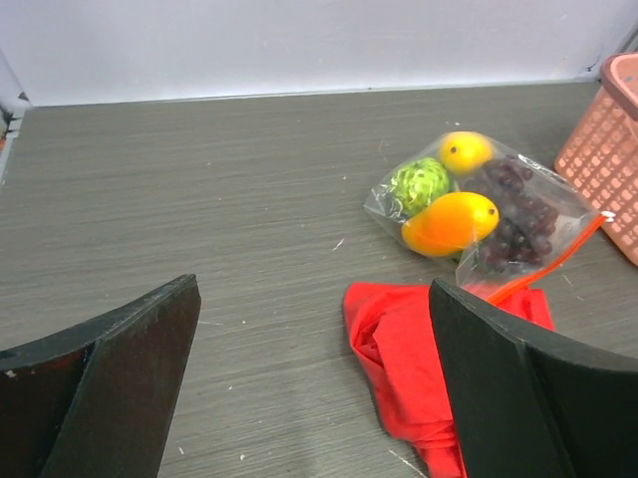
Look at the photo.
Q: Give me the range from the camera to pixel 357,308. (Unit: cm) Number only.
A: 43.9
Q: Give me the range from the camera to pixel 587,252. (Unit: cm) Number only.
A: 55.5
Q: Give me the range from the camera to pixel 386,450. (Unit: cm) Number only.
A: 37.9
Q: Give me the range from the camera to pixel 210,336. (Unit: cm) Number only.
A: 42.7
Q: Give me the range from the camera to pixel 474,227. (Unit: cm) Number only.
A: 42.5
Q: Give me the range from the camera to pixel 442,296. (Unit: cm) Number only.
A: 13.5
